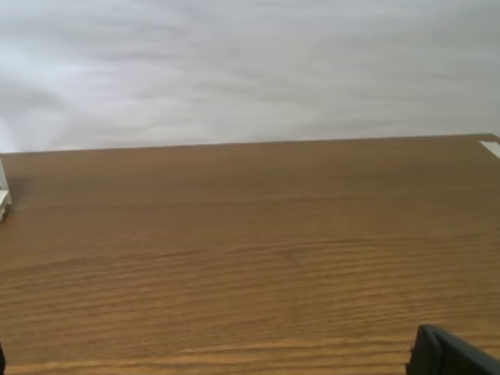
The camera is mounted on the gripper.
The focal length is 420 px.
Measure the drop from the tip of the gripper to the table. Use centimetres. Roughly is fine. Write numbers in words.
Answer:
Seventeen centimetres.
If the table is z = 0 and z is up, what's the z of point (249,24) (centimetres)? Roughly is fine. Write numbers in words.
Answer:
Seventeen centimetres.
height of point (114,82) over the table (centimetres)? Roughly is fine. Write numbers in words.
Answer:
Ten centimetres.
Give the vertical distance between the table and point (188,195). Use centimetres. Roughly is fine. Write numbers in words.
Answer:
Zero centimetres.
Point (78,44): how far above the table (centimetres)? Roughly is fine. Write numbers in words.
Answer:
Fourteen centimetres.
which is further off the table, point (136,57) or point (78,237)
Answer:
Point (136,57).
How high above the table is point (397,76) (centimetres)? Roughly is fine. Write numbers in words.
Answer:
Ten centimetres.
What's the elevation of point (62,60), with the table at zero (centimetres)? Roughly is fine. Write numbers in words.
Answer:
Thirteen centimetres.
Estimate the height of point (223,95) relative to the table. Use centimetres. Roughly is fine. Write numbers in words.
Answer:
Seven centimetres.
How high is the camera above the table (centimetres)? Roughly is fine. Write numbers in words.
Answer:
Twenty-five centimetres.
